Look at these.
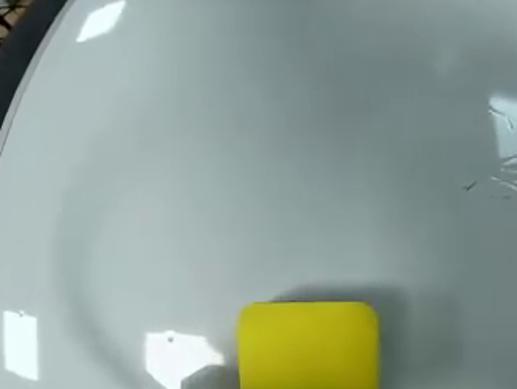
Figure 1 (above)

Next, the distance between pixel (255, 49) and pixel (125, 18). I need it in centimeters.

About 13.7 cm

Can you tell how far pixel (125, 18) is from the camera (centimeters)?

About 23.7 cm

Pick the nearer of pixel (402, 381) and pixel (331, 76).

Pixel (402, 381)

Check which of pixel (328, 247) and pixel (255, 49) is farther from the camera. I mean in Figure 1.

Pixel (255, 49)

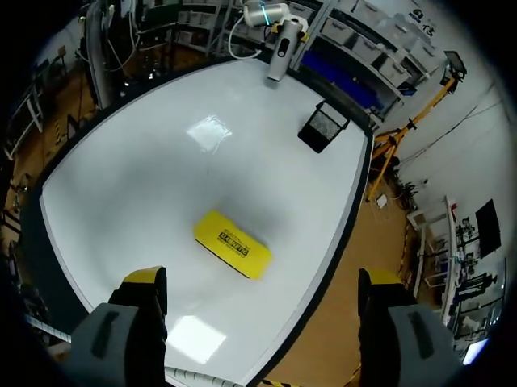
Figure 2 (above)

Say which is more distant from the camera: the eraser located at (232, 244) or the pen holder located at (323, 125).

The pen holder

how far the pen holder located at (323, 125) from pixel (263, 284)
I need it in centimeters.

About 35.0 cm

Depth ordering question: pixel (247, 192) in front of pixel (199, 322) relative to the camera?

No

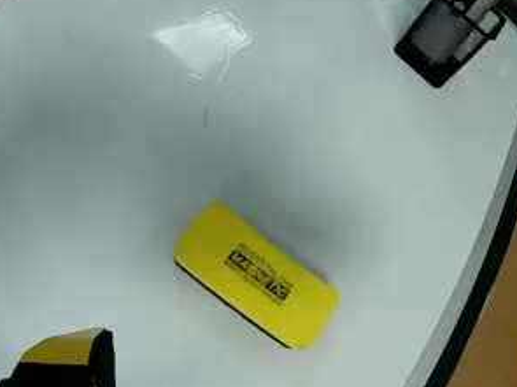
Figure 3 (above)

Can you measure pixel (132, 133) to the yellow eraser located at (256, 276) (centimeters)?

About 14.9 cm

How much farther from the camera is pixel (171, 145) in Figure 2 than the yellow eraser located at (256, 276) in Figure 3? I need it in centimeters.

4.5 cm

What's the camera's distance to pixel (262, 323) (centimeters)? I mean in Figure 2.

About 20.7 cm

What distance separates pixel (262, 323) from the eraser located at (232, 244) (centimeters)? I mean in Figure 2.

About 13.6 cm

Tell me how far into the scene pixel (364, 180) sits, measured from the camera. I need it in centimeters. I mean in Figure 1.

About 14.5 cm

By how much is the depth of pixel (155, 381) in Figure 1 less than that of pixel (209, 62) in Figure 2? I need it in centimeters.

31.1 cm

